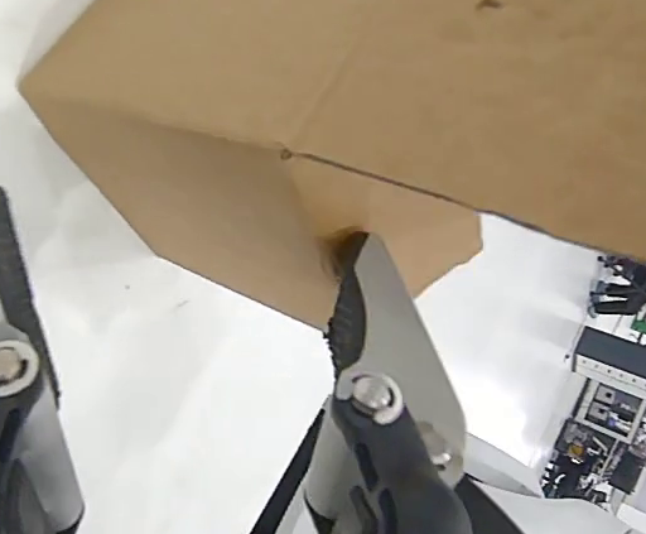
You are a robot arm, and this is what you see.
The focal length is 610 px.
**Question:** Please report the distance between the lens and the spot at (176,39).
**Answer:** About 12.5 cm.

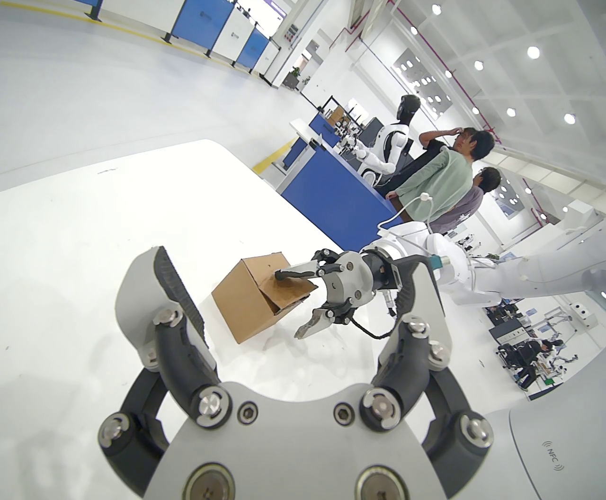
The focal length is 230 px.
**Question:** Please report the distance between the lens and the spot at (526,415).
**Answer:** About 32.5 cm.

